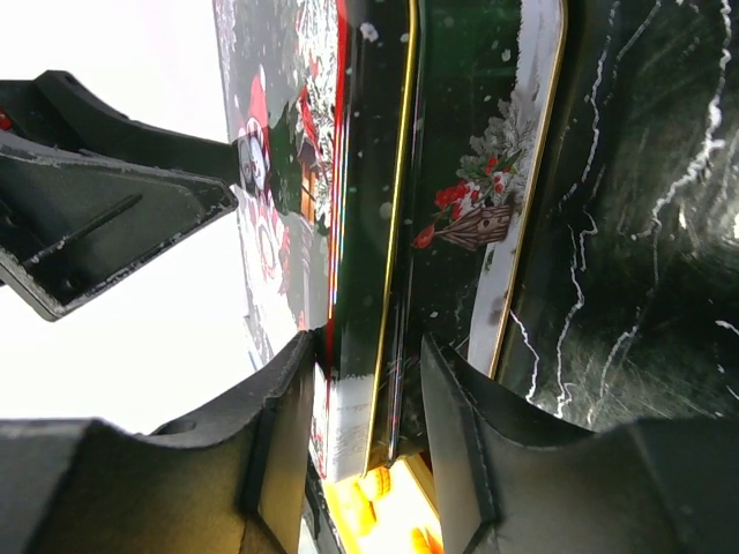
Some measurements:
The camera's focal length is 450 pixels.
Prompt: depth of the spot at pixel (x=14, y=151)
No need to be exact.
Response: 159 millimeters.

Prompt: depth of the spot at pixel (x=706, y=307)
No need to be exact.
Response: 100 millimeters.

Prompt: depth of the spot at pixel (x=201, y=222)
No need to be exact.
Response: 189 millimeters.

Prompt: depth of the spot at pixel (x=521, y=16)
No need to be exact.
Response: 112 millimeters.

Prompt: depth of the spot at pixel (x=305, y=186)
No need to be exact.
Response: 144 millimeters.

